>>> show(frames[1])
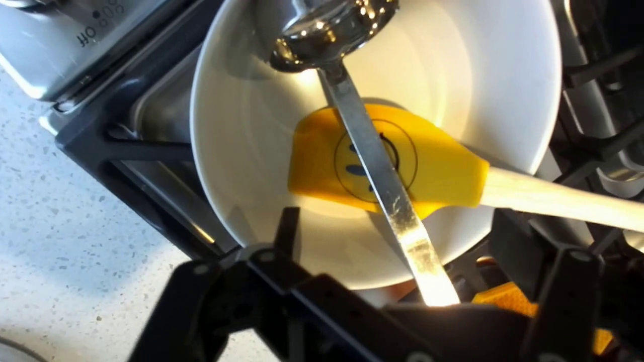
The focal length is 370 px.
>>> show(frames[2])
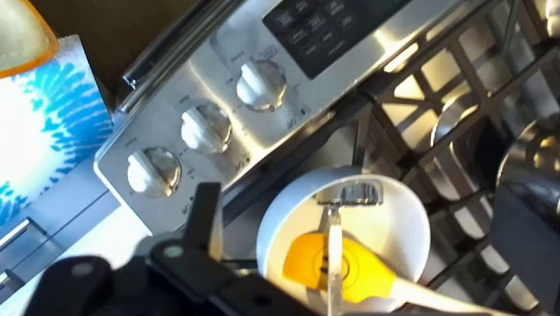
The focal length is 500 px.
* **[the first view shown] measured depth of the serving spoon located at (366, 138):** 19.9 centimetres.
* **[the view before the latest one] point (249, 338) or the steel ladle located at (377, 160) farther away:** Point (249, 338).
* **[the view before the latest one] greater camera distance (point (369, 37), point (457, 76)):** Point (457, 76).
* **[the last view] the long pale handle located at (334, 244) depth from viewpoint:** 51.8 centimetres.
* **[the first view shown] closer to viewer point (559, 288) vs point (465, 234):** Point (559, 288).
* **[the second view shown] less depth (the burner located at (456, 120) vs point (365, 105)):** Point (365, 105).
